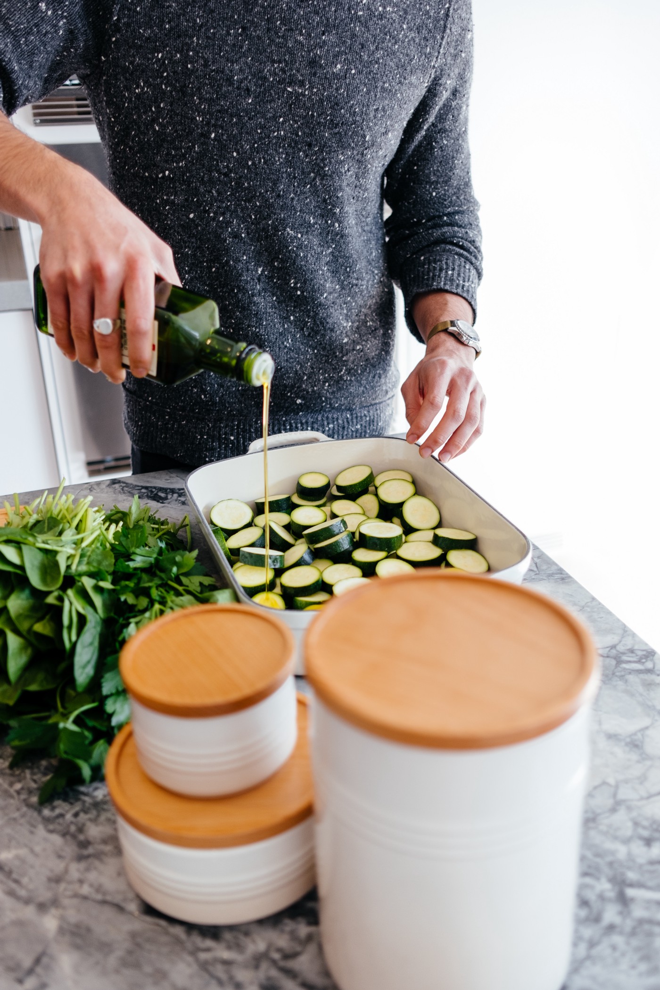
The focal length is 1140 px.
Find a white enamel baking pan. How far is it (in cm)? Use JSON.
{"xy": [331, 463], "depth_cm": 123.8}
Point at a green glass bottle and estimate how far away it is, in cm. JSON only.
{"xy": [183, 338], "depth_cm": 98.7}
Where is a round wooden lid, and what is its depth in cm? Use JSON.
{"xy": [449, 659], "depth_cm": 65.5}
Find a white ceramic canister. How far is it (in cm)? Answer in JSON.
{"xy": [215, 840], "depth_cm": 71.0}
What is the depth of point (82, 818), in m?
0.822
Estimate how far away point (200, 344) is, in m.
0.988
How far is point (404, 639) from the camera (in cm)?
66.8
